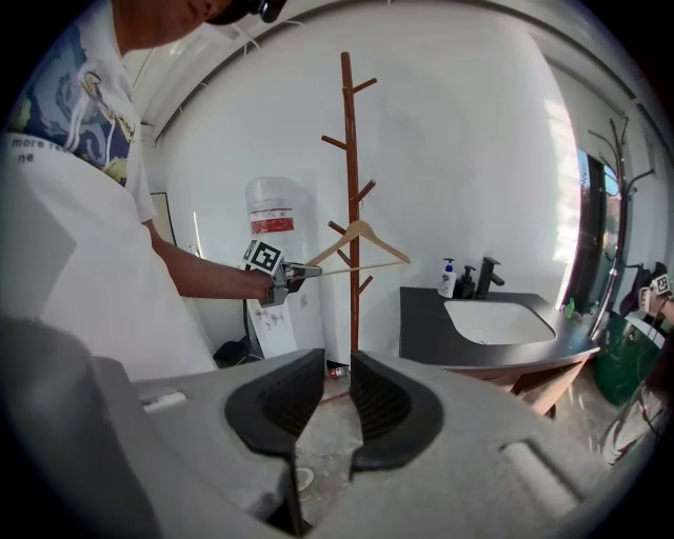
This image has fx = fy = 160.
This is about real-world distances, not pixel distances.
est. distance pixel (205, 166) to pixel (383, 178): 138.0 cm
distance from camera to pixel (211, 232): 111.6 cm
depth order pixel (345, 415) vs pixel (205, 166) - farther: pixel (205, 166)
